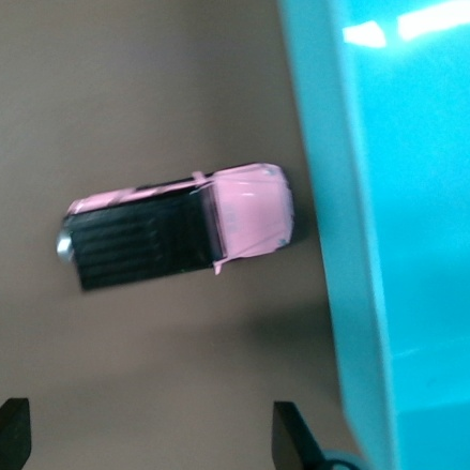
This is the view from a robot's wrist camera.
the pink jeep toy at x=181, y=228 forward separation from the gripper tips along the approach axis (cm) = 4
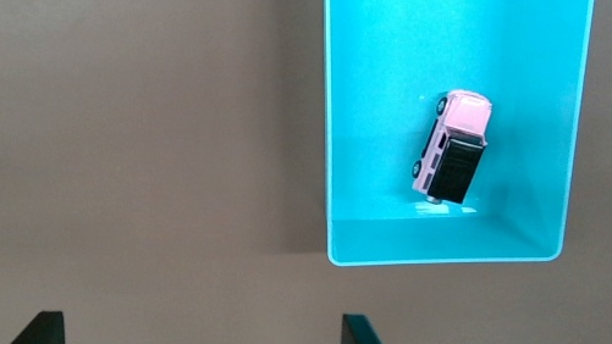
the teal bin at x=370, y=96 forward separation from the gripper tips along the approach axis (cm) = 36
